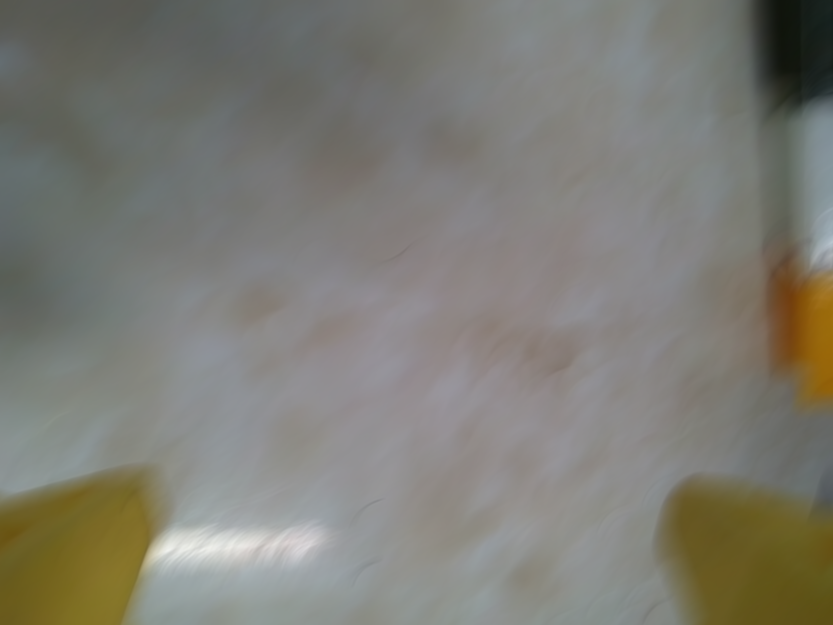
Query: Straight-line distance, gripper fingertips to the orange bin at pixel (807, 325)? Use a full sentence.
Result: The orange bin at pixel (807, 325) is located 41.3 cm from the end effector's fingertips.
